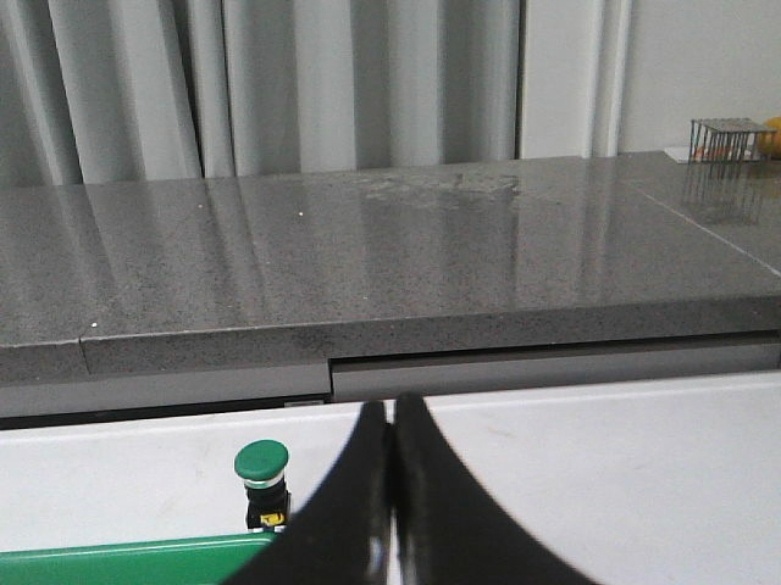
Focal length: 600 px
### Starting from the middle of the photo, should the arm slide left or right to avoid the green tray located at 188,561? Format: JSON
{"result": "right"}

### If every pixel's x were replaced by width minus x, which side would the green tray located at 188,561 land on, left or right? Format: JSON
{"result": "right"}

